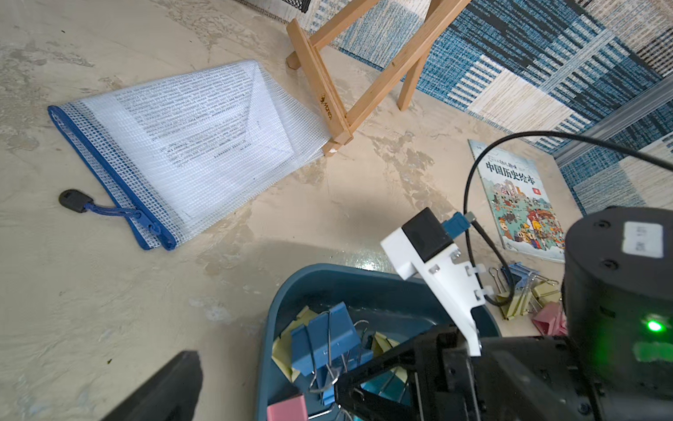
Measured from the camera, the surface at (183,339) is 23.8 centimeters away.
Judging by eye, the surface at (163,3) is 39.7 centimeters from the camera.
Of the surface at (385,61) and the surface at (3,269), the camera is farther from the surface at (385,61).
The surface at (510,66) sits 60.7 centimeters from the camera.
